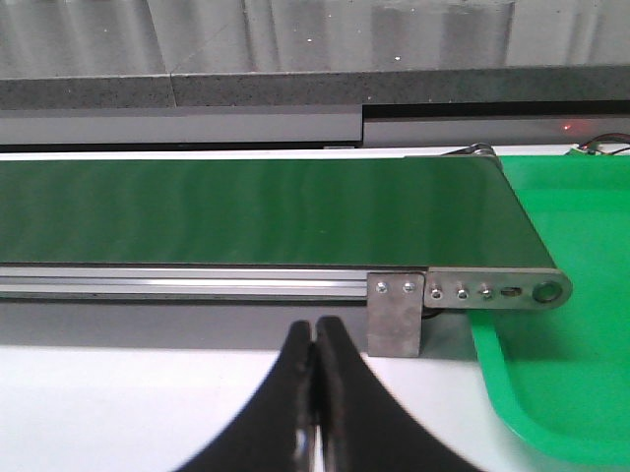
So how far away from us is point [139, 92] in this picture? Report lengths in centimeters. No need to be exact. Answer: 56 cm or so.
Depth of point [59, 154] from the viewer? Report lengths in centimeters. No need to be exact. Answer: Estimated at 60 cm.
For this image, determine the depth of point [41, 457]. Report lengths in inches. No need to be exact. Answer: It's about 10 in away.
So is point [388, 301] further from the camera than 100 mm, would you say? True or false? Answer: True
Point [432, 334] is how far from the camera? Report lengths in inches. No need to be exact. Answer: It's 13 in away.
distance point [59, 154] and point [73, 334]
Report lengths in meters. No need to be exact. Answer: Somewhere around 0.33 m.
